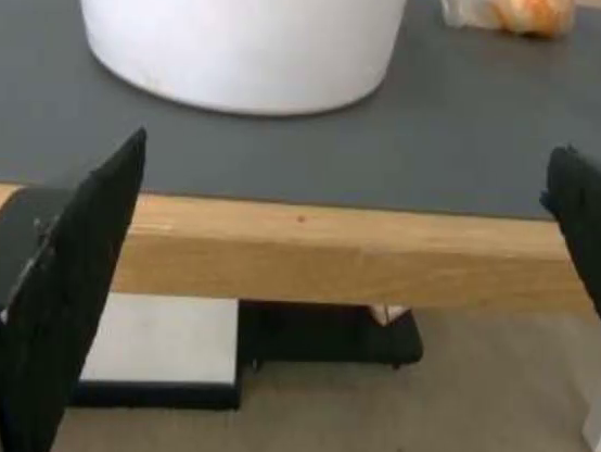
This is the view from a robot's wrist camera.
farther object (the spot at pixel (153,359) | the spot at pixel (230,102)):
spot at pixel (153,359)
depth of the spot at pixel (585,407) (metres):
1.295
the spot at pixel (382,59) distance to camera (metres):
0.320
